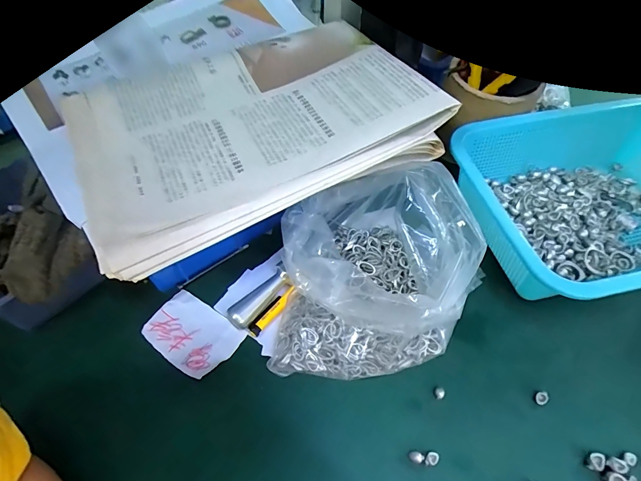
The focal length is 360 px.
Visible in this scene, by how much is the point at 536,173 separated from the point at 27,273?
1.624ft

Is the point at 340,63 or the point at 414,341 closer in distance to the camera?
the point at 414,341

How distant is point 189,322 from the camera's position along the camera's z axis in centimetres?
31.0

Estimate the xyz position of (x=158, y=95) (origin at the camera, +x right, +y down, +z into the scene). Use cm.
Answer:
(-13.8, -12.3, 30.5)

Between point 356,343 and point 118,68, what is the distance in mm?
324

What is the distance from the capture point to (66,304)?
309mm

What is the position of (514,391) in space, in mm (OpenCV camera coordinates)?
(154, 120, 284)

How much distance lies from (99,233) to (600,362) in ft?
1.34

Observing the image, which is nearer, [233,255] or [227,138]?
[227,138]

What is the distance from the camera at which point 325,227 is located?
323 mm

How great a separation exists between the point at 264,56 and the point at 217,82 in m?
0.05

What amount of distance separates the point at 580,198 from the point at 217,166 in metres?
0.38

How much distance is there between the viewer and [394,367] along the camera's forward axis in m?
0.29

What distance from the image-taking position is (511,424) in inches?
10.68

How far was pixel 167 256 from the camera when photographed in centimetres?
23.4

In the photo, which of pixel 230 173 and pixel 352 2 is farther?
pixel 352 2

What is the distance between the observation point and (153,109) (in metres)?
0.30

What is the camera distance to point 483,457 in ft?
0.85

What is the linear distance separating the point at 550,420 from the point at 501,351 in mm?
57

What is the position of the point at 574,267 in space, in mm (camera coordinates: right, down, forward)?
(240, 26, 338)

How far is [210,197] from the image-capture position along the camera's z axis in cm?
24.7
